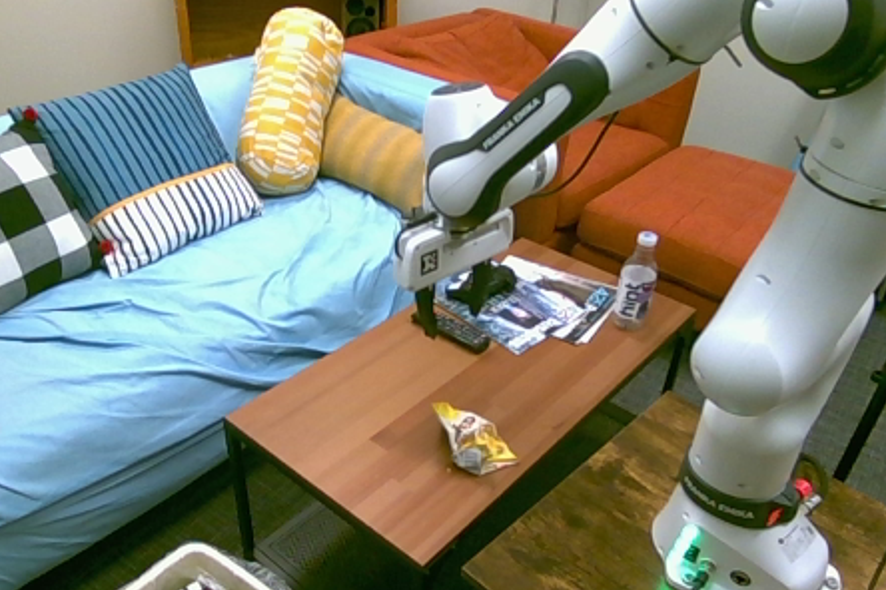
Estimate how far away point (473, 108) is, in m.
0.95
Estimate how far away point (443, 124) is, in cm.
96.9
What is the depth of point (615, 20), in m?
0.75
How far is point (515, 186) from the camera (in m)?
0.91
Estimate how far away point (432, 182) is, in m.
0.90
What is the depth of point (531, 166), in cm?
92.1
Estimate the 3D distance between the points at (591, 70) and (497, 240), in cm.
39.0
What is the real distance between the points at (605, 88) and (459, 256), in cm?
36.6
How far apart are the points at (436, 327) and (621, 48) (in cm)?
48.4
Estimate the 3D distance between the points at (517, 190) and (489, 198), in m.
0.06
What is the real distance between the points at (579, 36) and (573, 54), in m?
0.03
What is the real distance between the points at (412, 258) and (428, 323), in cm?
13.4
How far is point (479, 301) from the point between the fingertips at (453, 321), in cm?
4.8
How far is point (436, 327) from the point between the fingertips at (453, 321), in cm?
4.9
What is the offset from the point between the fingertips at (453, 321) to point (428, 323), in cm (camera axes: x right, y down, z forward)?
-4.0, 0.3, -3.6
